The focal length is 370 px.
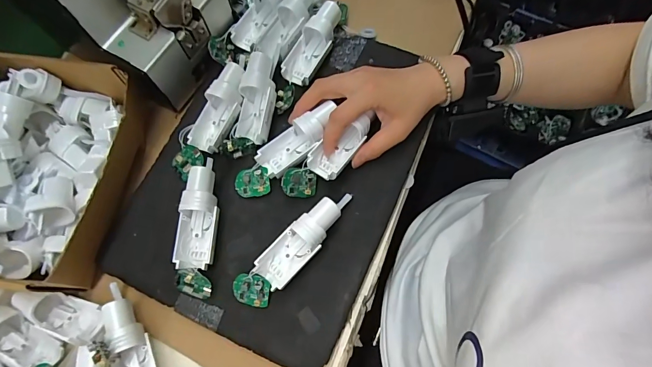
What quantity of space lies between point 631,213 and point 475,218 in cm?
16.0

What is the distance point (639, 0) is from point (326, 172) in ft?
3.88

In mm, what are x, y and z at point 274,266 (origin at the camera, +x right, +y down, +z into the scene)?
(-48, 78, 344)

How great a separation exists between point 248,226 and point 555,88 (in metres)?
0.34

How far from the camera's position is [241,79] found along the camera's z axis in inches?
14.64

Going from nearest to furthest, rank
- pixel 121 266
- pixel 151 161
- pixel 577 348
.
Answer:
pixel 577 348
pixel 121 266
pixel 151 161

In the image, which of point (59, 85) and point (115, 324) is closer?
point (115, 324)

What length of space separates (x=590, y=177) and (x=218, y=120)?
0.32 m

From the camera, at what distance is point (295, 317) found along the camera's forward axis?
1.092 ft

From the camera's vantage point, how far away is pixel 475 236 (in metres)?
0.36

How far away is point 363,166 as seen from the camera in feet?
1.21

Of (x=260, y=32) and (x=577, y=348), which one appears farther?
(x=260, y=32)

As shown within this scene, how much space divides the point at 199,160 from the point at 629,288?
34.4cm

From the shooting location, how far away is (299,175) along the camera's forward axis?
1.174 feet

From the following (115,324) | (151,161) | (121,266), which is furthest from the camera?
(151,161)

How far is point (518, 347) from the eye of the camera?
0.21 meters

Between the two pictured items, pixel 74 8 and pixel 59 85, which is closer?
pixel 74 8

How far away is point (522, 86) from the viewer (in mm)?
377

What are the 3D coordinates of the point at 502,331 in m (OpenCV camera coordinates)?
(0.104, 0.088, 0.219)

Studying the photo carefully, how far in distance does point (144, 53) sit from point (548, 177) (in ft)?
1.18

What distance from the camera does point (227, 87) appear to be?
36.8 centimetres

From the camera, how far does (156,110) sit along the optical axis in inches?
16.28

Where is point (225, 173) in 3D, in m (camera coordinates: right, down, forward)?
(-0.103, -0.011, 0.377)
